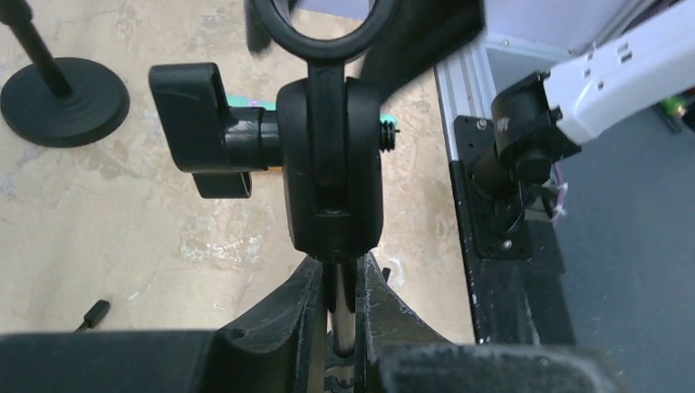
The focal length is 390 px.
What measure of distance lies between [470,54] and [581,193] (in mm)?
265

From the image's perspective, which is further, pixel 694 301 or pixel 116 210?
pixel 694 301

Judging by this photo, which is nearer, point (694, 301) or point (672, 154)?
point (694, 301)

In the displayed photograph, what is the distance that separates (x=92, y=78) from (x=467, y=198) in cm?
43.5

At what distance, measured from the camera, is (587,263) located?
457 mm

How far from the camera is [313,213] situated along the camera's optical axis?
0.091 meters

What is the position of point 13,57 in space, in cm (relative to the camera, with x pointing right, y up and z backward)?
(-36.0, 15.0, -43.1)

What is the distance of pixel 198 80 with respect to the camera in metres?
0.086

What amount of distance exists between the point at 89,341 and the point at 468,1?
0.578 feet

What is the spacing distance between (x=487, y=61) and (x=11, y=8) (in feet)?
1.850

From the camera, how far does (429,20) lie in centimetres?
16.5

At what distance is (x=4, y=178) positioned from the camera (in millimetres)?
371

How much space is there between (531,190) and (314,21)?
14.90 inches

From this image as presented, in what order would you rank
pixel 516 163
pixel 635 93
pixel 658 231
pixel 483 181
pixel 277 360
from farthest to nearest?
pixel 658 231
pixel 483 181
pixel 516 163
pixel 635 93
pixel 277 360

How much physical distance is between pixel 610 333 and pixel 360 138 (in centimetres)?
47.4

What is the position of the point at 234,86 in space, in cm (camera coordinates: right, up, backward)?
(-13.7, 13.3, -47.6)

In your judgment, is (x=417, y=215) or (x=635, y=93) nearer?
(x=635, y=93)

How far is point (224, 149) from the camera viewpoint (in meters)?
0.093

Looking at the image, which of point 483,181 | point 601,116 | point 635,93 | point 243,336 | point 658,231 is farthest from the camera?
point 658,231

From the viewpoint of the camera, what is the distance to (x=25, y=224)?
14.04 inches

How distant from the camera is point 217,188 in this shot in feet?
0.349

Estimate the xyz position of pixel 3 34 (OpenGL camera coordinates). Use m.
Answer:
(-0.378, 0.178, -0.441)

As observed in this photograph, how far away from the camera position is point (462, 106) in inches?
21.32
